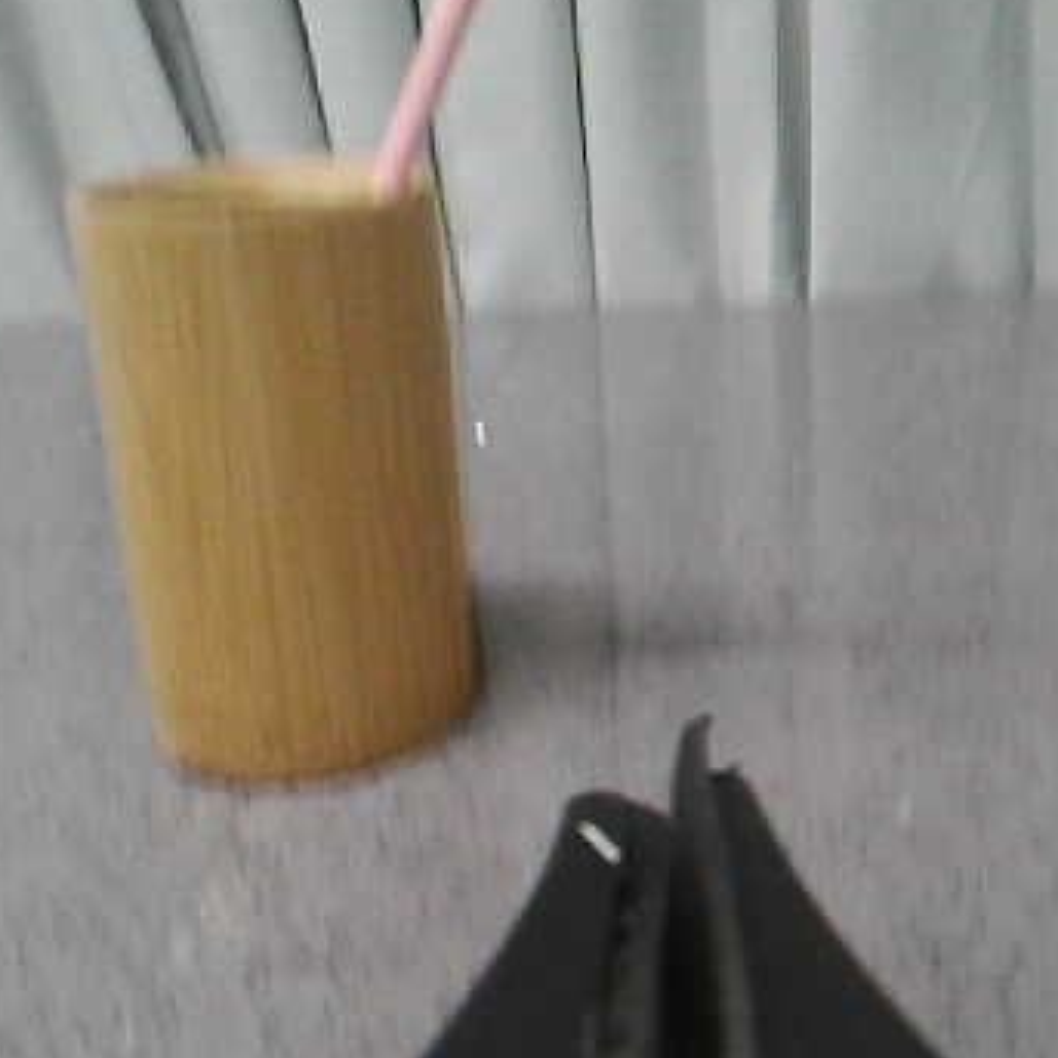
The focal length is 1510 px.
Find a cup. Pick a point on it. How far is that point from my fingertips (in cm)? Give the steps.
Where the fingertips would meet: pixel (674, 902), depth ≈ 11.7 cm
Cup: pixel (269, 350), depth ≈ 32.3 cm
Forward = object depth - fingertip depth = 32.3 - 11.7 = 20.6 cm
Right of the fingertips ≈ -8.1 cm
Down from the fingertips ≈ -6.1 cm
Distance = sqrt(forward^2 + right^2 + down^2) = sqrt(20.6^2 + (-8.1)^2 + (-6.1)^2) = 23.0 cm
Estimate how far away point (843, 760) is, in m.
0.353
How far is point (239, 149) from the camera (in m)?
0.760
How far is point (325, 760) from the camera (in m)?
0.356
